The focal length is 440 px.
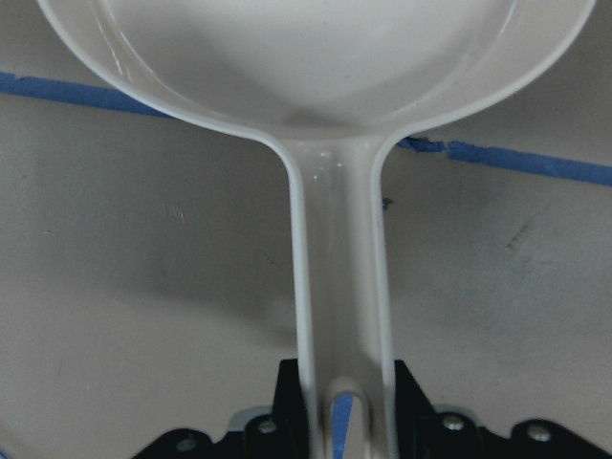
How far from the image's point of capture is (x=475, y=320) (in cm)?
23.6

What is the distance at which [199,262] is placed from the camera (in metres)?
0.228

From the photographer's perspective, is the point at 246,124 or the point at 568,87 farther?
the point at 568,87

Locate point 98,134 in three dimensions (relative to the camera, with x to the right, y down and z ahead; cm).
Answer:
(-10.3, -4.8, 21.9)

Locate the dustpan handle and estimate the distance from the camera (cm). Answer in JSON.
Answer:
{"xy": [340, 287], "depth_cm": 14.8}

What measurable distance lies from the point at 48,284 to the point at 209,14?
0.512 ft

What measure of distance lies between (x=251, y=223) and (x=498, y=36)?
0.142 metres

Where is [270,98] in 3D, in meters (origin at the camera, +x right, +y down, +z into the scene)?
(-0.018, -0.063, 0.209)

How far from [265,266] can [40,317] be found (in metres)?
0.120

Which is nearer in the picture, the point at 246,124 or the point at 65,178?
the point at 246,124

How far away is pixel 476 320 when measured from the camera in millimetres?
236

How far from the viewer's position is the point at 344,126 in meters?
0.207

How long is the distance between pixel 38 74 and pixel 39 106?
0.015 metres

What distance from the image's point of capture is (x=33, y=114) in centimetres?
21.6

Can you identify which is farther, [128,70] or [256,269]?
[256,269]

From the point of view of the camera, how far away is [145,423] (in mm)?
238

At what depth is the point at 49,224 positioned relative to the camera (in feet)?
0.734

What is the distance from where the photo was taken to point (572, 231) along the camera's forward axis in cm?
23.1
